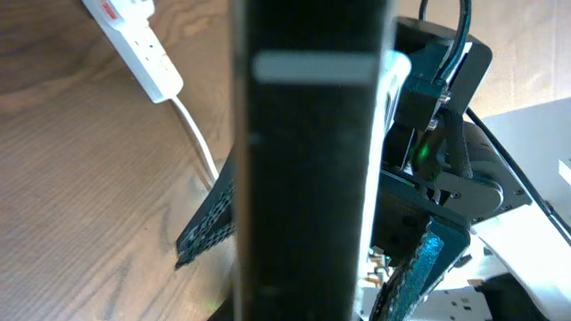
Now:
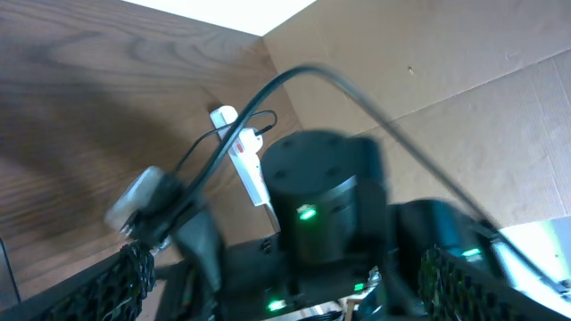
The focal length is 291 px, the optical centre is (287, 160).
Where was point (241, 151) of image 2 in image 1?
[112, 16]
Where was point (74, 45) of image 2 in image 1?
out of view
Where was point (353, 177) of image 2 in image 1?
moved
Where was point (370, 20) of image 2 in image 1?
out of view
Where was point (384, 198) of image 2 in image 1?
moved
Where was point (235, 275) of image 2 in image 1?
moved
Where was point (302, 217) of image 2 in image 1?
moved
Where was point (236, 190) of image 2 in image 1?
[119, 80]
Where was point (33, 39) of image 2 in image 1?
out of view
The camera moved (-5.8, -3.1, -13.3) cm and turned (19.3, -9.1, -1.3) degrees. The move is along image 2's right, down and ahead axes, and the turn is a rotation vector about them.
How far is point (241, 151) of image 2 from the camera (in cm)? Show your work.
Same point in image 1: (112, 16)
Lens distortion: small
With the camera's turn undone = (112, 16) rotated by (-19.3, 9.1, 1.3) degrees = (185, 127)
Disparity in x = 185 - 241 = -56 px
Pixels from centre = 185 - 287 = -102 px
Depth = (focal length * move right - pixels from centre * move ahead) / disparity = (291 * (-5.8) - (-102) * (-13.3)) / (-56) = (-1687.8 - 1356.6) / (-56) = -3044.4 / (-56) = 54.4 cm
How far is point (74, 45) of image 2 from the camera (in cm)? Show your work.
Same point in image 1: out of view, so can't triangulate
Estimated depth ≈ 36.5 cm
